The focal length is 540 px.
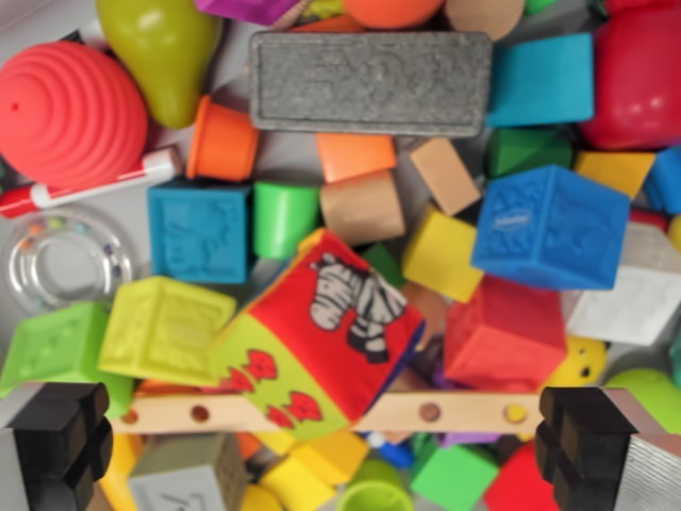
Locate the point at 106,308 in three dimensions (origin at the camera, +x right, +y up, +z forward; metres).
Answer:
(-0.163, -0.034, 0.367)

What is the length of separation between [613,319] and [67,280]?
35.6 centimetres

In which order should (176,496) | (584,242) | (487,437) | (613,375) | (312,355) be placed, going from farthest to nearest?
1. (613,375)
2. (487,437)
3. (176,496)
4. (584,242)
5. (312,355)

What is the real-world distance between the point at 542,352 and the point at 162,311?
0.223m

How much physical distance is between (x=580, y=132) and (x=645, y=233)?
0.073 m

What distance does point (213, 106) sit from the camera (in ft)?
1.037

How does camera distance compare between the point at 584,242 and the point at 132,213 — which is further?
the point at 132,213

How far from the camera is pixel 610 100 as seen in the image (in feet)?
0.940

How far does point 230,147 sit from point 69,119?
0.271 ft

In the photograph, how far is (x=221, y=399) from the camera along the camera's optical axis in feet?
1.157

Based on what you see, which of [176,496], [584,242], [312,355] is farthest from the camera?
[176,496]

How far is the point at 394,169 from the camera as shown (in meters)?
0.354

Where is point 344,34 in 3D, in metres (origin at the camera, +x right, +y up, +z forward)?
(-0.002, 0.114, 0.277)

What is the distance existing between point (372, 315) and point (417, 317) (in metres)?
0.025

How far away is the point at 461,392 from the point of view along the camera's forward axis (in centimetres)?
33.0

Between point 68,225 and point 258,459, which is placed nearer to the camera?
point 68,225

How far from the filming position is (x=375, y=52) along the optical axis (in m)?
0.275

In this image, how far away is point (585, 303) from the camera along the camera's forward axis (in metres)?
0.316

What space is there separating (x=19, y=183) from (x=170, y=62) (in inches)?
5.85

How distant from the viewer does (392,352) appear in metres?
0.272

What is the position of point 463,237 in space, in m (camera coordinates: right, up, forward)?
(0.069, 0.012, 0.322)

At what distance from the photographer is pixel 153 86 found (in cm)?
30.6

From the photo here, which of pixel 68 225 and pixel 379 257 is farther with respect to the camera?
pixel 68 225
